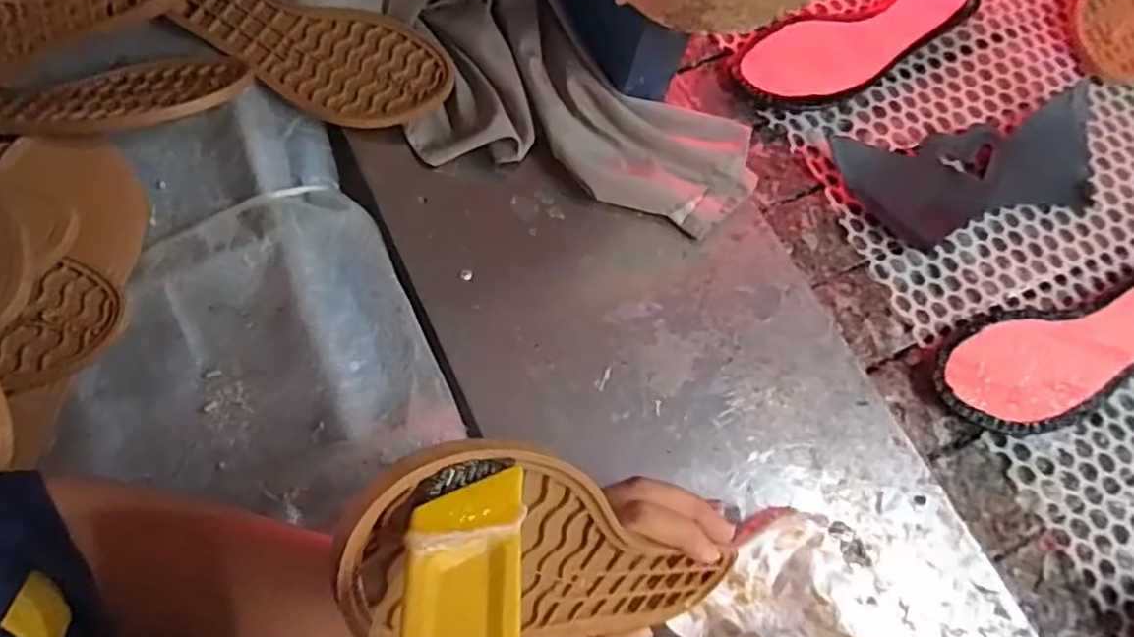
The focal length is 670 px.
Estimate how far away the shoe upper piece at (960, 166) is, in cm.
49.8
